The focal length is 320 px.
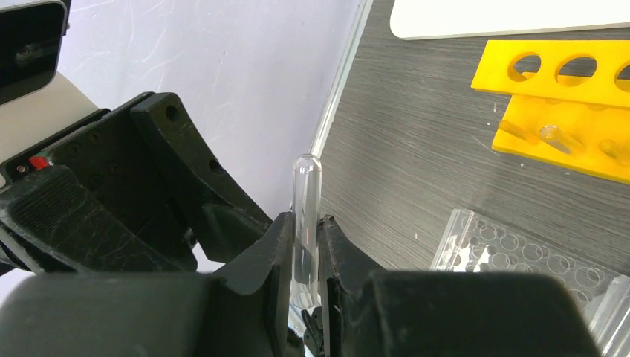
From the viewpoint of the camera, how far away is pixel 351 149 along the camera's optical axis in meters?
0.49

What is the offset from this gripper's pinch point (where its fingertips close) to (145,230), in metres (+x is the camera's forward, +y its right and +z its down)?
(0.004, -0.076, 0.005)

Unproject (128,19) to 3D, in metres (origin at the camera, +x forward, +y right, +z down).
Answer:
(0.406, -0.233, -0.208)

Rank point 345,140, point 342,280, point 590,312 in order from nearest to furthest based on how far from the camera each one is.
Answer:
point 342,280
point 590,312
point 345,140

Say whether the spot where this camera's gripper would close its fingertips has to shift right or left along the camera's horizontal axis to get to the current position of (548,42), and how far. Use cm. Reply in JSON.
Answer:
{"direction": "right", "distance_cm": 16.9}

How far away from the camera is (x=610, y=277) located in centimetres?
24.8

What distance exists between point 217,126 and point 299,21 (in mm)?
222

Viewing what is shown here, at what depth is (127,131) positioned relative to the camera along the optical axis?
5.61 inches

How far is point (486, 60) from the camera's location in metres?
0.25

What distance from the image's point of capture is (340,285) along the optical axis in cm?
6.9

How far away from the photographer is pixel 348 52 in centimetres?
54.4

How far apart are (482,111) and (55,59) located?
35.8cm

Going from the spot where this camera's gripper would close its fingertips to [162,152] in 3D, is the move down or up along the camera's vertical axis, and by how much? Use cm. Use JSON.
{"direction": "up", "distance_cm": 3.2}

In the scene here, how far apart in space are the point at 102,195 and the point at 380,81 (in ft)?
1.32

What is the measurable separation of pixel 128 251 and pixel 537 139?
32.4cm

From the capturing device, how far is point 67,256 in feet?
0.33

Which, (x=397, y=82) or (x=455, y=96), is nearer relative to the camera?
(x=455, y=96)

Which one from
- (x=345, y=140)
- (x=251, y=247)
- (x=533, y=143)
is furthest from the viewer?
(x=345, y=140)

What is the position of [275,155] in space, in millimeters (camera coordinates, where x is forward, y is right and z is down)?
(609, -66, -50)

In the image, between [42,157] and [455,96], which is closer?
[42,157]

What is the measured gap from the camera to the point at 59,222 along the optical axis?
0.10m

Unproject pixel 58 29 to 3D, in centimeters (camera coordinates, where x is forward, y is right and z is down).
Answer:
(11.5, -9.2, -5.6)

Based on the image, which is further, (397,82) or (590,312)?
(397,82)

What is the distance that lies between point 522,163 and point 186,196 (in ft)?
1.00

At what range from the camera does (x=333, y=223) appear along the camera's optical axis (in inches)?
5.08

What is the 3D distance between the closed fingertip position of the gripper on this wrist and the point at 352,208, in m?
0.33

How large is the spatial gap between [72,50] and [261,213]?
391 mm
